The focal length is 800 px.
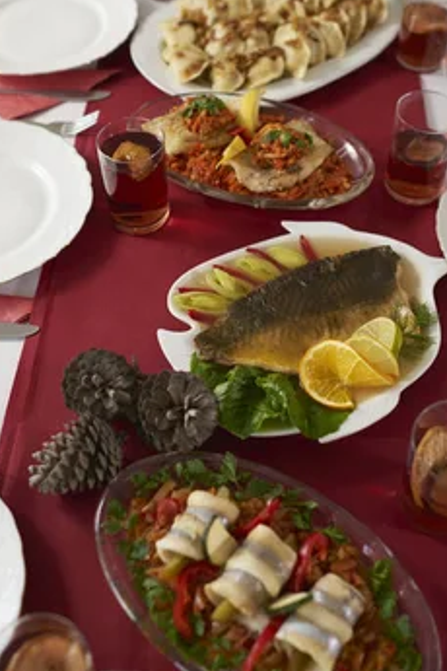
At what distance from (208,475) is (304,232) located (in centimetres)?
44

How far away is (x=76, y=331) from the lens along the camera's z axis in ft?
3.66

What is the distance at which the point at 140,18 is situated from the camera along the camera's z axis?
5.33ft

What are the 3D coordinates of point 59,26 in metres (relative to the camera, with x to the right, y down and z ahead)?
(-0.32, -0.61, 1.58)

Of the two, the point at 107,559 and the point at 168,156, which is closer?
the point at 107,559

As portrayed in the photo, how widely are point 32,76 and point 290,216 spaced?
1.98 feet

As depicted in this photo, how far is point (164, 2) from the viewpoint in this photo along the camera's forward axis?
5.46 feet

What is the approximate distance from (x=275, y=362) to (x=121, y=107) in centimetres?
67

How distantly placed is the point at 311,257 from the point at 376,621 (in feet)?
1.76

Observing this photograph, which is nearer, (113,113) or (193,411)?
(193,411)

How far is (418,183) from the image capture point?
1.25 meters

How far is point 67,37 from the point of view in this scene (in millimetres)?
1553

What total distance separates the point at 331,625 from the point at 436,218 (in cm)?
67

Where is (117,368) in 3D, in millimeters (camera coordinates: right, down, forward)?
(-126, 39, 956)

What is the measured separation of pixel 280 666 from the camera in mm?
775

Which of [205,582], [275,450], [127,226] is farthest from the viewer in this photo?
[127,226]

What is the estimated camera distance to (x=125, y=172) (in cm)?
116

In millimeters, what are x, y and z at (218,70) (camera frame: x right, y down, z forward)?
(-9, -476, 1434)

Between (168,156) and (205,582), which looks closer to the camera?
(205,582)

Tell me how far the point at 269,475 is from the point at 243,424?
0.08 m

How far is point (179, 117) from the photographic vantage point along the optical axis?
134cm

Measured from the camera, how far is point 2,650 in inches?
28.4

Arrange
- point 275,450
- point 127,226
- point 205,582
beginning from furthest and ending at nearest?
point 127,226 → point 275,450 → point 205,582
